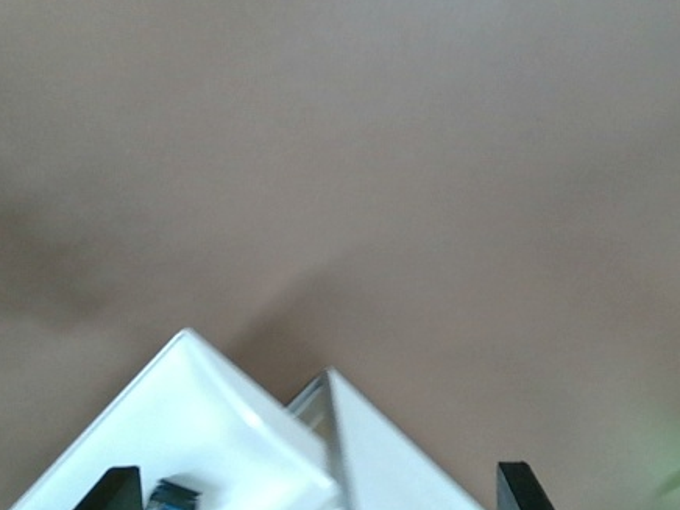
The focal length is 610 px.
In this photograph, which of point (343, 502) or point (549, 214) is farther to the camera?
point (549, 214)

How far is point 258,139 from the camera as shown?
554 mm

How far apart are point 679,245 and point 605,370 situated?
0.148 meters

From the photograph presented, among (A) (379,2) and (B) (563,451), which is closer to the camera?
(A) (379,2)

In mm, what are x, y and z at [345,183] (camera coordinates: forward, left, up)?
(566, -6, 67)

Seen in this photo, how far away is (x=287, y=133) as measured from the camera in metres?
0.554

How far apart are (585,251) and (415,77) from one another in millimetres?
242

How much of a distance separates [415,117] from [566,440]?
1.233 feet

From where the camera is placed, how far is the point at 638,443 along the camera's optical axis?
25.20 inches

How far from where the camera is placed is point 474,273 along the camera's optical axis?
59.1 centimetres

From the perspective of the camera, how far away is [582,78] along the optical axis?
0.561m

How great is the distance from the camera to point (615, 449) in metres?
0.640

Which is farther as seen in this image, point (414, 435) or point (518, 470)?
point (414, 435)

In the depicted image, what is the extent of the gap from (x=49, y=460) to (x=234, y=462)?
0.258m

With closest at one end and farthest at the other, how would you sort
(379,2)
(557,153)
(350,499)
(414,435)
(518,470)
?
(518,470)
(350,499)
(379,2)
(557,153)
(414,435)

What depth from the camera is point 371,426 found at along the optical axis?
0.539 meters

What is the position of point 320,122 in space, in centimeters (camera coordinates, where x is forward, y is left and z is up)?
(55.4, 1.7, 12.1)

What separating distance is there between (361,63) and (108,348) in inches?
14.08

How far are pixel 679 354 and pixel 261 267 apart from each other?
1.462 feet

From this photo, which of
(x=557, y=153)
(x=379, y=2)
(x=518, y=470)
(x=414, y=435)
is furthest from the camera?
(x=414, y=435)

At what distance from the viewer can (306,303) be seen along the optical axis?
586mm

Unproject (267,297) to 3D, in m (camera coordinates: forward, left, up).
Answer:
(0.582, 0.069, -0.040)

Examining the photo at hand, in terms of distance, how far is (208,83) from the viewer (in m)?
0.542
